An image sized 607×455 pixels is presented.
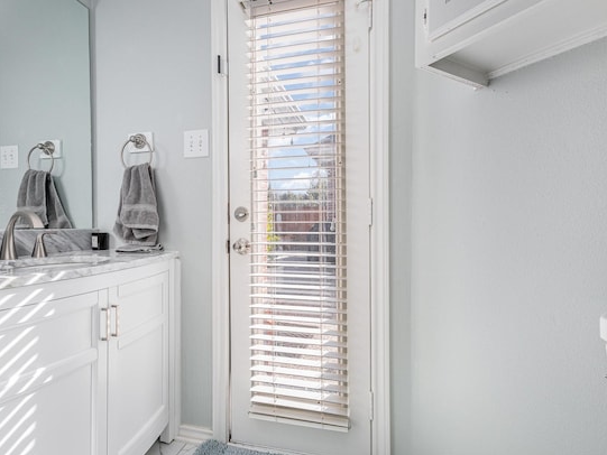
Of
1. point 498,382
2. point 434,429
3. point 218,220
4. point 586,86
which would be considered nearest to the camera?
point 586,86

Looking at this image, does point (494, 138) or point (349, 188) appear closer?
point (494, 138)

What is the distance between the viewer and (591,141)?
0.88 meters

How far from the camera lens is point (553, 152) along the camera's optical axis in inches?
37.4

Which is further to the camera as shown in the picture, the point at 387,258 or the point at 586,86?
the point at 387,258

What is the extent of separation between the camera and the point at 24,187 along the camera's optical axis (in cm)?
142

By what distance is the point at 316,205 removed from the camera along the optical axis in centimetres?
151

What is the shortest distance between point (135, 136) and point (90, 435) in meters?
1.25

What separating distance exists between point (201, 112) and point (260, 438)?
149cm

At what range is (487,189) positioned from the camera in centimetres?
112

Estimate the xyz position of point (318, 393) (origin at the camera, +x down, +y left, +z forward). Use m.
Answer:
(0.69, -0.06, 1.50)

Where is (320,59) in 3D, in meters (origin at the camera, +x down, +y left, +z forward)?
(-0.69, -0.07, 1.50)

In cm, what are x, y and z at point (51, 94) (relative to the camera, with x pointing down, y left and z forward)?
(-59, 112, 156)

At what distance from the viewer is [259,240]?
158 centimetres

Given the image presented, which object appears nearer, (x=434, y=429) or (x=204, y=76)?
(x=434, y=429)

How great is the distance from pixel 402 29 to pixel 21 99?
155 cm

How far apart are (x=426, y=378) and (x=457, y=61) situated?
1.07m

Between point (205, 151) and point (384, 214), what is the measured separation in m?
0.84

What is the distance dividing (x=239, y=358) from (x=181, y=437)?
1.59ft

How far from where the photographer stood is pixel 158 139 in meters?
1.70

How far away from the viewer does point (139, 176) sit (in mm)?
1639

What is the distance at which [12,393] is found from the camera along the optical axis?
881mm

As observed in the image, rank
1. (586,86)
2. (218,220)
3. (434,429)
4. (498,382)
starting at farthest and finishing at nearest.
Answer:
(218,220) > (434,429) > (498,382) > (586,86)
